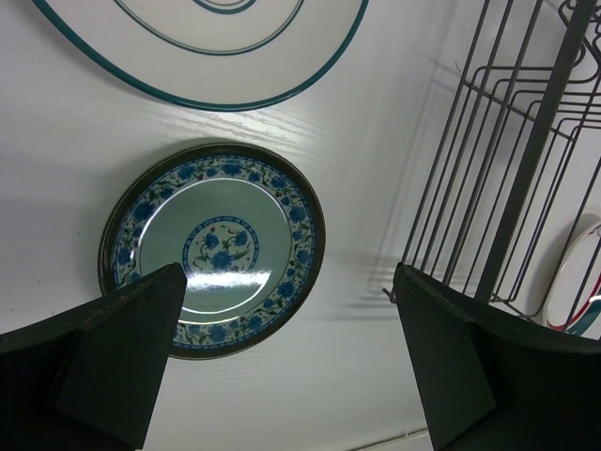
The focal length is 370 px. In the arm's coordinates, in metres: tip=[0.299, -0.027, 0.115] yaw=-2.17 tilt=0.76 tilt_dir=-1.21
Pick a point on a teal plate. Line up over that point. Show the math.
Teal plate: pixel (228, 210)
Going straight down, the gripper lands at: (212, 215)
Error right in the picture ~ 0.011 m
Error up in the picture ~ 0.002 m
Picture right, in the arm's axes = (cos(yaw), sin(yaw)) = (cos(-2.17), sin(-2.17)) = (-0.564, -0.826)
Picture up, in the arm's axes = (-sin(yaw), cos(yaw)) = (0.826, -0.564)
Move = error right * picture right + error up * picture up = 0.011 * (-0.564, -0.826) + 0.002 * (0.826, -0.564) = (-0.005, -0.010) m
Goal = tip + move = (0.299, -0.027) + (-0.005, -0.010) = (0.294, -0.037) m
Distance to move = sqrt((-0.005)**2 + (-0.010)**2) = 0.011 m
Already lined up (within 0.02 m)? 0.011 < 0.02, so yes
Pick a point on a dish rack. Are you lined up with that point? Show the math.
Dish rack: pixel (518, 129)
Going straight down, the gripper lands at: (212, 215)
Error right in the picture ~ 0.318 m
Error up in the picture ~ 0.052 m
Picture right, in the arm's axes = (cos(yaw), sin(yaw)) = (cos(-2.17), sin(-2.17)) = (-0.564, -0.826)
Picture up, in the arm's axes = (-sin(yaw), cos(yaw)) = (0.826, -0.564)
Move = error right * picture right + error up * picture up = 0.318 * (-0.564, -0.826) + 0.052 * (0.826, -0.564) = (-0.136, -0.292) m
Goal = tip + move = (0.299, -0.027) + (-0.136, -0.292) = (0.163, -0.319) m
Distance to move = sqrt((-0.136)**2 + (-0.292)**2) = 0.322 m
Lined up (within 0.02 m)? 0.322 >= 0.02, so no
